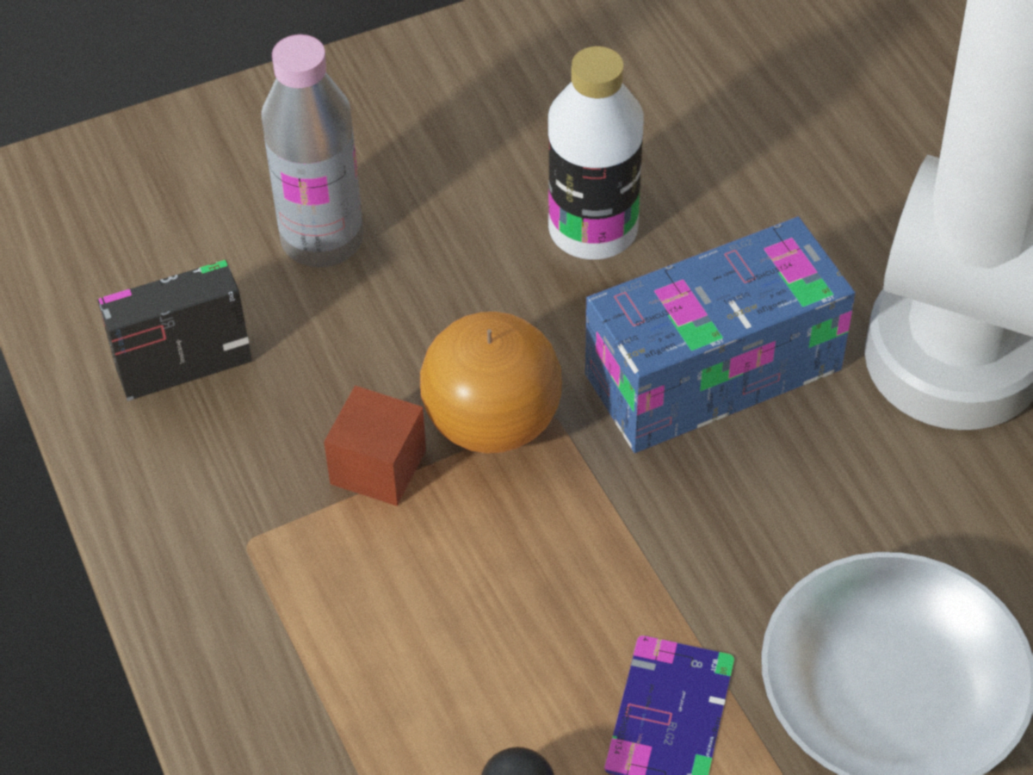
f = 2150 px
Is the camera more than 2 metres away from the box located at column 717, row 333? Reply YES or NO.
NO
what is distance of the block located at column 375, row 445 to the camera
~1.21 metres
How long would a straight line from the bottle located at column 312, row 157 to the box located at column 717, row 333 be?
~0.26 metres
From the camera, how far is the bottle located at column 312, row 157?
~1.27 metres
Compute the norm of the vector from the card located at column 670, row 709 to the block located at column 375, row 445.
~0.22 metres
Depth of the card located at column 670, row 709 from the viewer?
~1.16 metres
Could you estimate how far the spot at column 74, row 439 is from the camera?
~1.27 metres
